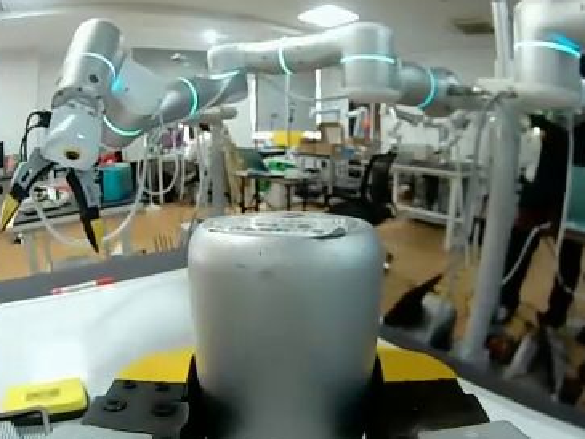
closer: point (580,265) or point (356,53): Point (356,53)
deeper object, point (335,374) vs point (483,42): Point (483,42)
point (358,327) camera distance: 0.08 m
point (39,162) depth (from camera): 0.37 m
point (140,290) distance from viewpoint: 0.62 m
